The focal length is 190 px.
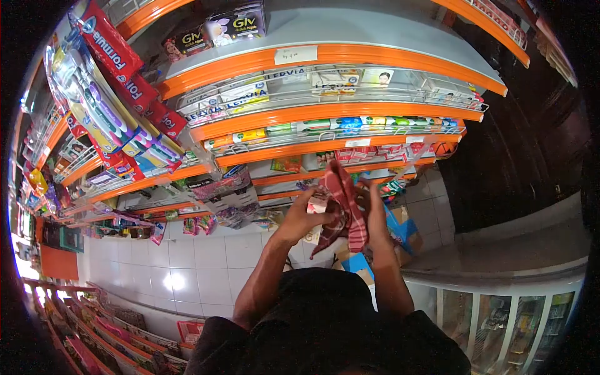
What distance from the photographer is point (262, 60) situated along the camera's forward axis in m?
0.25

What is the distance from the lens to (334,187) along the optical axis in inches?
14.66

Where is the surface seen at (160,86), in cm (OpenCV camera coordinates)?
(-24.7, -18.0, 22.8)

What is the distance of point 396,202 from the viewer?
4.558 feet

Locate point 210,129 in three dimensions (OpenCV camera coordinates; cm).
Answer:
(-20.7, -13.6, 38.3)

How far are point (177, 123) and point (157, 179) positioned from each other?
312 mm

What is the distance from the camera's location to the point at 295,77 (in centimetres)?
38.5

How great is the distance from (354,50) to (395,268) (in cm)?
42.5

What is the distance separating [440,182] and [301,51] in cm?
171.9

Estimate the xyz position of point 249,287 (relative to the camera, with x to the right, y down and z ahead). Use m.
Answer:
(-0.116, 0.210, 0.368)

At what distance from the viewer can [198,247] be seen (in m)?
1.34

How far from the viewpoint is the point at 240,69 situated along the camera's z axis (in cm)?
25.9

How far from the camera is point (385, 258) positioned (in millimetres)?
355

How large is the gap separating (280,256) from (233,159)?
31.3 cm

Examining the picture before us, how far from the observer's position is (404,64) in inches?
9.61

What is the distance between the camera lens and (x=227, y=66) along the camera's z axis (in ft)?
0.79

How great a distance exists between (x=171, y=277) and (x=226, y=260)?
646mm

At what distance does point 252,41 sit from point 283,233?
1.189 ft
